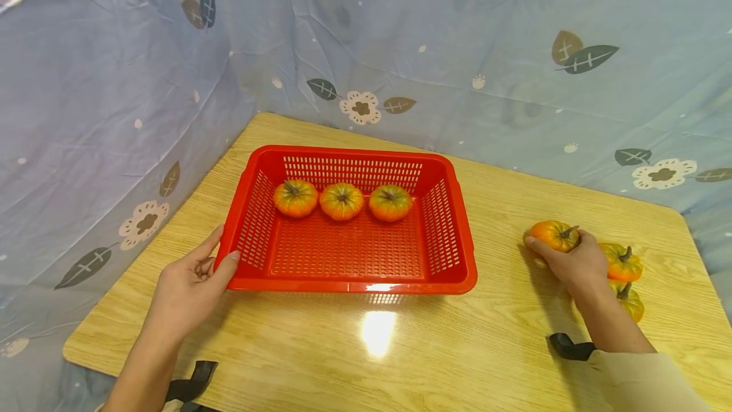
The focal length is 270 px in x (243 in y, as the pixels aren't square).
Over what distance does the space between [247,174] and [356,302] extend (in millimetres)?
285

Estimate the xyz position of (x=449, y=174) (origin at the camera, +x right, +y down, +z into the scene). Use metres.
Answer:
(0.146, -0.061, 0.457)

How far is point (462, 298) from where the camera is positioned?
0.45 metres

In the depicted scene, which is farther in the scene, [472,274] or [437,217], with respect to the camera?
[437,217]

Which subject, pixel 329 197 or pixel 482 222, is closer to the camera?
pixel 329 197

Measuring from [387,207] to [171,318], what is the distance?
1.094ft

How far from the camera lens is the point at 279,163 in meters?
0.47

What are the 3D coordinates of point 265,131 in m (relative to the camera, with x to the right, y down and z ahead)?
(-0.227, -0.190, 0.612)

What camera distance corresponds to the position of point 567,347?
0.39 m

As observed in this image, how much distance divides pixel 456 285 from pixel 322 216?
26.7 cm

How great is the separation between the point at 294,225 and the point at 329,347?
0.749 ft

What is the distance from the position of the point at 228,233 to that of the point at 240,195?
70 millimetres

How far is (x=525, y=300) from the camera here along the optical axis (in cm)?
44.9

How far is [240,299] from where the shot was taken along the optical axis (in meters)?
0.42

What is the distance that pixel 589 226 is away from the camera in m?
0.54

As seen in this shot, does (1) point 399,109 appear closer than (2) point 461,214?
No

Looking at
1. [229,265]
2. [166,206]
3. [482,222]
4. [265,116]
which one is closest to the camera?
[229,265]

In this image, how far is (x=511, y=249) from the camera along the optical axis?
1.646 ft

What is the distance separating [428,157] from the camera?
466mm

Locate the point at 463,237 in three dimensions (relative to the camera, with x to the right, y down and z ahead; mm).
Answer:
(144, 51, 390)

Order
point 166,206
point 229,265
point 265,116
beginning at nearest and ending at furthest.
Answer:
point 229,265, point 166,206, point 265,116

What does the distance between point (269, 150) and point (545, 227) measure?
50.9 cm

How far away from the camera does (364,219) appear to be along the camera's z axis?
0.50 metres
